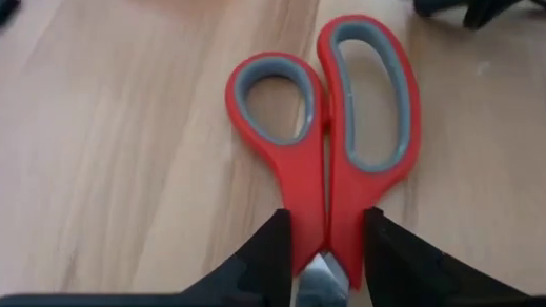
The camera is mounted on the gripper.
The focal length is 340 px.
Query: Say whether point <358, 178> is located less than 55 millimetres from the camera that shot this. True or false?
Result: false
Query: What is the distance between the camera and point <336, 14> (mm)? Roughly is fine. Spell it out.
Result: one hundred forty-nine millimetres
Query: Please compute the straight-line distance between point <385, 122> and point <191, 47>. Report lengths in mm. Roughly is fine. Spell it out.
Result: eighty-six millimetres
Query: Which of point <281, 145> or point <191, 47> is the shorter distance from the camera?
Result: point <281, 145>
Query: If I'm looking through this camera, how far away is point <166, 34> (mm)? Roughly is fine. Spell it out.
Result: one hundred fifty-one millimetres
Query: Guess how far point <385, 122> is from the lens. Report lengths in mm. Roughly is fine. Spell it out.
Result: one hundred thirty millimetres
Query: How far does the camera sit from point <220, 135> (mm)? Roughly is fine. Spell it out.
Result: one hundred thirty-three millimetres
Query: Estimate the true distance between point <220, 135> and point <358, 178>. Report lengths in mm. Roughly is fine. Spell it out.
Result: fifty-five millimetres
